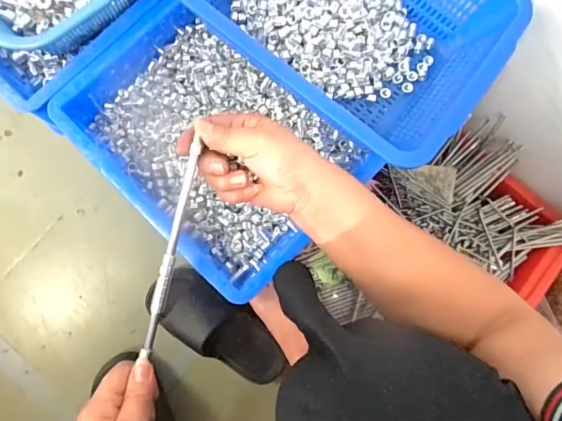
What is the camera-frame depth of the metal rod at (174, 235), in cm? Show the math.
Opposite edges: (200, 136), (142, 360)
Physical span across the line of sight ≈ 20.2 cm
Span in pixels = √((200 - 142)² + (360 - 136)²) = 231 px
Focal length ≈ 400 px
Distance from the camera = focal length × physical span / span in pixels = 400 × 20.2 / 231 = 35.0 cm
